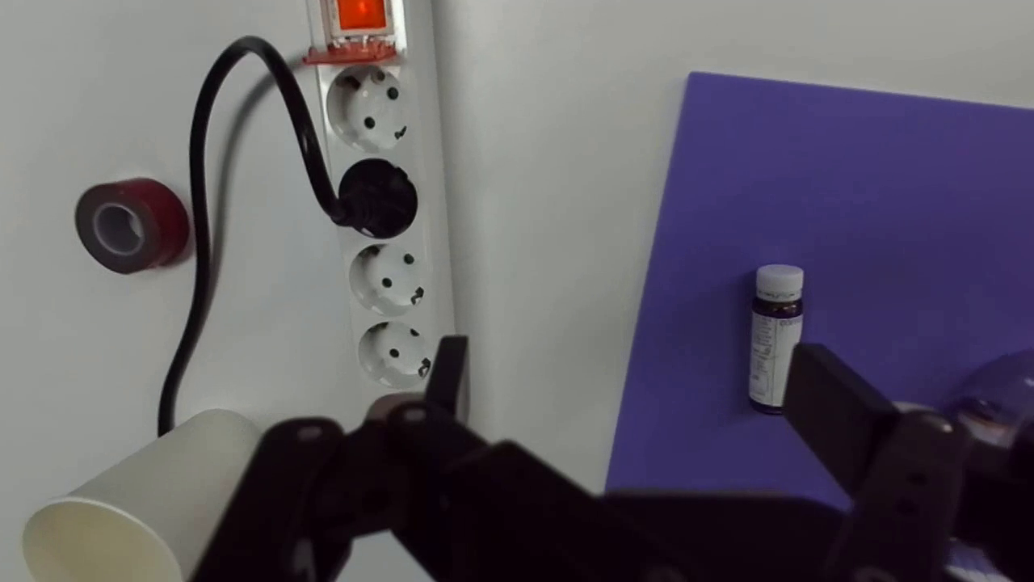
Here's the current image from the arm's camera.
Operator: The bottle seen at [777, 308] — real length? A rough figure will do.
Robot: about 8 cm
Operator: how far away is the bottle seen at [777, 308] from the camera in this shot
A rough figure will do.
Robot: about 30 cm
